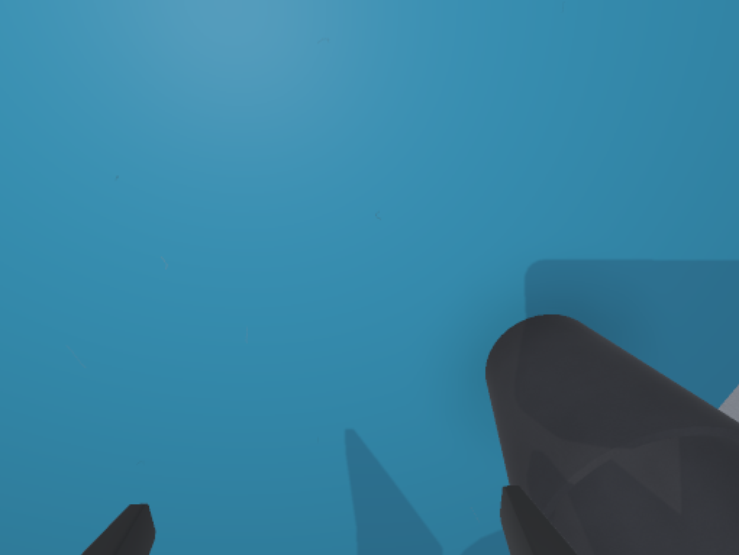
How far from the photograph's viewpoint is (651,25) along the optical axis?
0.679 feet

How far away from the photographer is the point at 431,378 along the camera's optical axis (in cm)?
26.1

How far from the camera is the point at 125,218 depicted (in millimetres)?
231

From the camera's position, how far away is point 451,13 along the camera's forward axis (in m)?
0.205

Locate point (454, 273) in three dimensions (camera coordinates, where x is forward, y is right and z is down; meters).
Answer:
(0.242, 0.043, -0.002)

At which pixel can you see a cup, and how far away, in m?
(652, 502), 0.203 m

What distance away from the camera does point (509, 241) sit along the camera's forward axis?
0.778ft

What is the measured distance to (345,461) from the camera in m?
0.278

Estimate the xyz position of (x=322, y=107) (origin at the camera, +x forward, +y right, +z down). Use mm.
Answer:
(216, -21, -75)

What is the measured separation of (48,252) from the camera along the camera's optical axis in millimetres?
236

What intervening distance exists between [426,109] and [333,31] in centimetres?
5.1

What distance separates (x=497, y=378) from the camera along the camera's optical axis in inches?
9.03

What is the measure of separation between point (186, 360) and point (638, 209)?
0.792 feet

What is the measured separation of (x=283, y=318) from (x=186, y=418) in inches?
3.25
